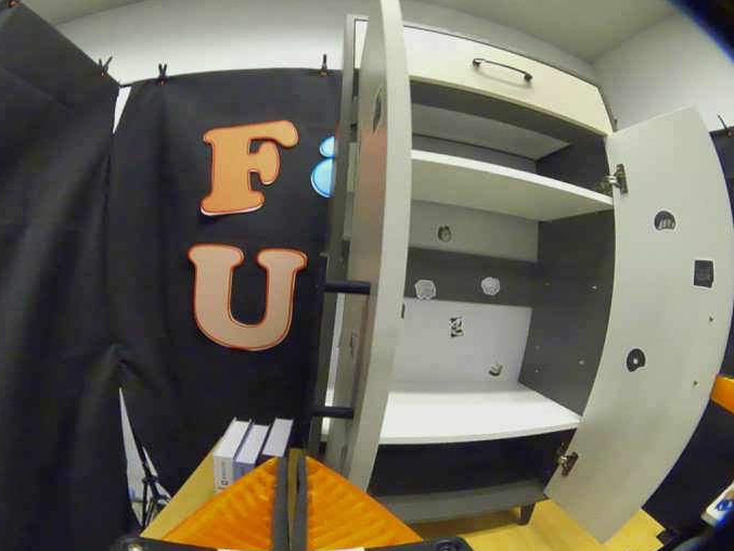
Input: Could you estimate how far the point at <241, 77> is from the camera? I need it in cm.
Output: Approximately 44.6 centimetres.
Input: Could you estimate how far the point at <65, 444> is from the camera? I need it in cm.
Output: Approximately 28.7 centimetres.
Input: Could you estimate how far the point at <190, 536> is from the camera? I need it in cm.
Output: Approximately 5.8 centimetres.
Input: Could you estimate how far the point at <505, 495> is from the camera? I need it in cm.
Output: Approximately 28.3 centimetres.
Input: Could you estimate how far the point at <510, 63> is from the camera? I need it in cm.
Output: Approximately 24.6 centimetres.
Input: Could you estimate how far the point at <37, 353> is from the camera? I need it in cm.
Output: Approximately 26.6 centimetres.
